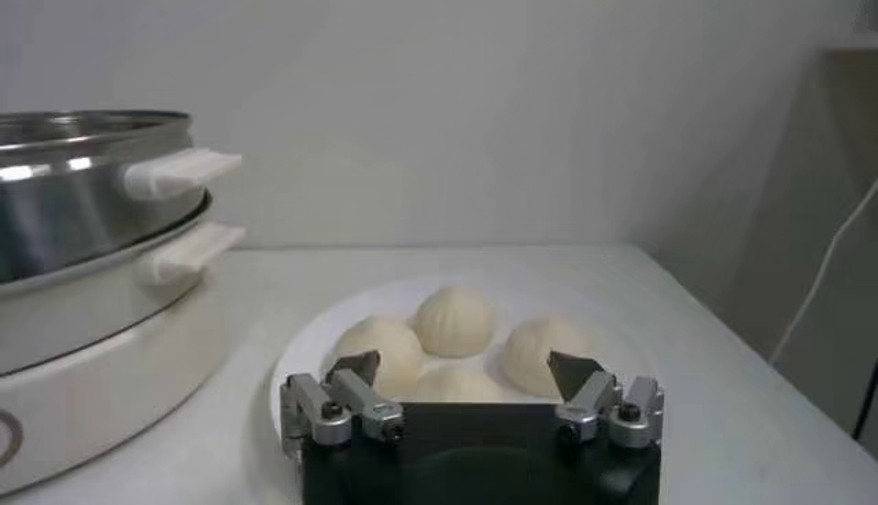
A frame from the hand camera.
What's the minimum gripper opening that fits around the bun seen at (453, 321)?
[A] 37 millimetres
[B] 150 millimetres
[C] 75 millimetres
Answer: [C] 75 millimetres
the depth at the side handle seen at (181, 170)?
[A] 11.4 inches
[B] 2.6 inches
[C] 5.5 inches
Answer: [A] 11.4 inches
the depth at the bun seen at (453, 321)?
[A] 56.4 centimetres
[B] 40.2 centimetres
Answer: [B] 40.2 centimetres
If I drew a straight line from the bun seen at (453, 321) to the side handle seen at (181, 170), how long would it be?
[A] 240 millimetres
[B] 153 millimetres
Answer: [A] 240 millimetres
